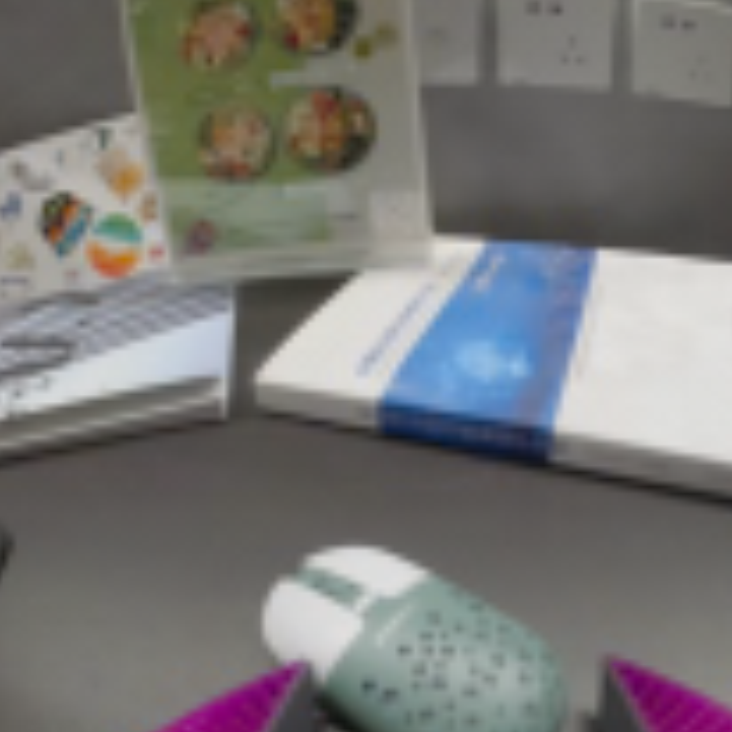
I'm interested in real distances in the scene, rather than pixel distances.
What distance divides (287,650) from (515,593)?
88 mm

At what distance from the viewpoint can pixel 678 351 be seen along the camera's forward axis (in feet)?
1.02

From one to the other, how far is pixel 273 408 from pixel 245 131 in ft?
0.69

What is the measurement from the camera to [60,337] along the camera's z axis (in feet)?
1.39

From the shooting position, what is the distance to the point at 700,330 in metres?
0.33

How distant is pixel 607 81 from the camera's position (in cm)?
41.7

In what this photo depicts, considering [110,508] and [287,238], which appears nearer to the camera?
[110,508]

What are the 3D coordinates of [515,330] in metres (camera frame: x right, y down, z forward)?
(0.082, -0.021, 0.340)

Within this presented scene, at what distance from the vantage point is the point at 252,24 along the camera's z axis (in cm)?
37.5

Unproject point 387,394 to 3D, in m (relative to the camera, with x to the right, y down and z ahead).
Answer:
(0.010, 0.013, 0.299)

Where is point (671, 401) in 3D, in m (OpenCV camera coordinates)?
(0.146, 0.015, 0.273)

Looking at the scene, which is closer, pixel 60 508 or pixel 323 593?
pixel 323 593

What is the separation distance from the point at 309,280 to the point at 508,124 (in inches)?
7.77

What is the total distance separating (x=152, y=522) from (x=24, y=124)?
0.46m

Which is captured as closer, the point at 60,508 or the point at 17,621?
the point at 17,621

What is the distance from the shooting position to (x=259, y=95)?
40.2 cm

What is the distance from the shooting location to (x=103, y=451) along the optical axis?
0.32m

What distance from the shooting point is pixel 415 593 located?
17.7 centimetres

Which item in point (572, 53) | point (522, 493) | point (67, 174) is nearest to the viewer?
point (522, 493)

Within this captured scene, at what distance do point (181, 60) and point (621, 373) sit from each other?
0.36 metres

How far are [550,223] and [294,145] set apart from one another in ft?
0.70

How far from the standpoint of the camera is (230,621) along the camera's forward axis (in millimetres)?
216

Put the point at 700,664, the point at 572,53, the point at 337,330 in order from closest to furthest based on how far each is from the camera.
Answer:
the point at 700,664
the point at 337,330
the point at 572,53
